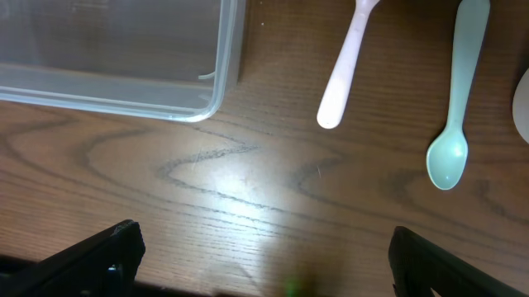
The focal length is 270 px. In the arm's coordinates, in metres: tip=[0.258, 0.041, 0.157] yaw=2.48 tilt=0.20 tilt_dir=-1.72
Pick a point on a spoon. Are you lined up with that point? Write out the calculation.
Spoon: pixel (447, 153)
Going straight down, the gripper lands at: (280, 138)
Gap right in the image ≈ 0.147 m
Gap up in the image ≈ -0.007 m
Image right, in the arm's axes = (cos(yaw), sin(yaw)) = (cos(2.48), sin(2.48)) = (-0.789, 0.614)
Image up, in the arm's axes = (-sin(yaw), cos(yaw)) = (-0.614, -0.789)
Move = gap right × image right + gap up × image up = 0.147 × (-0.789, 0.614) + (-0.007) × (-0.614, -0.789) = (-0.112, 0.096) m
New position = tip + move = (0.258, 0.041) + (-0.112, 0.096) = (0.146, 0.137) m
Distance to move = √((-0.112)² + 0.096²) = 0.148 m
Lined up (within 0.02 m)? 0.148 ≥ 0.02, so no
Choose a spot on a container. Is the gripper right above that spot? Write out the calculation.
Container: pixel (124, 57)
Going straight down, the gripper lands at: (280, 138)
Gap right in the image ≈ -0.149 m
Gap up in the image ≈ 0.076 m
Image right, in the arm's axes = (cos(yaw), sin(yaw)) = (cos(2.48), sin(2.48)) = (-0.789, 0.614)
Image up, in the arm's axes = (-sin(yaw), cos(yaw)) = (-0.614, -0.789)
Move = gap right × image right + gap up × image up = -0.149 × (-0.789, 0.614) + 0.076 × (-0.614, -0.789) = (0.071, -0.151) m
New position = tip + move = (0.258, 0.041) + (0.071, -0.151) = (0.329, -0.110) m
Distance to move = √(0.071² + (-0.151)²) = 0.167 m
Lined up (within 0.02 m)? 0.167 ≥ 0.02, so no
